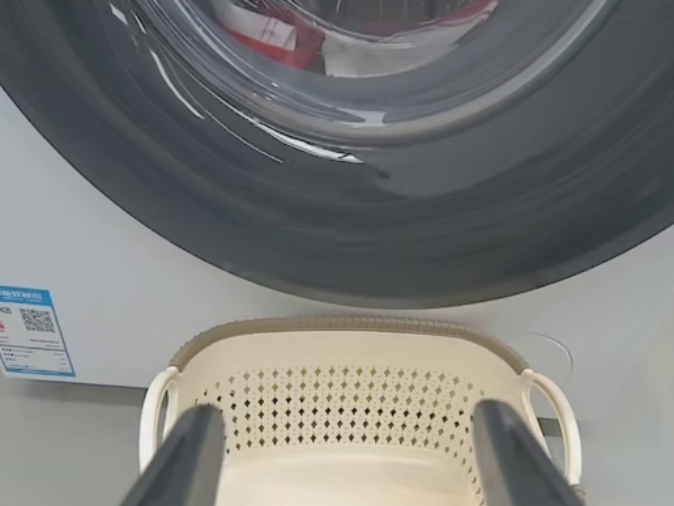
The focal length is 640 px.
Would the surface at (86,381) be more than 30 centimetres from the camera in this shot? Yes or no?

yes

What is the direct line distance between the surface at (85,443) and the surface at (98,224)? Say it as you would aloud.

nineteen centimetres

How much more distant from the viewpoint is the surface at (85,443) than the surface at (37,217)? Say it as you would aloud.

ten centimetres

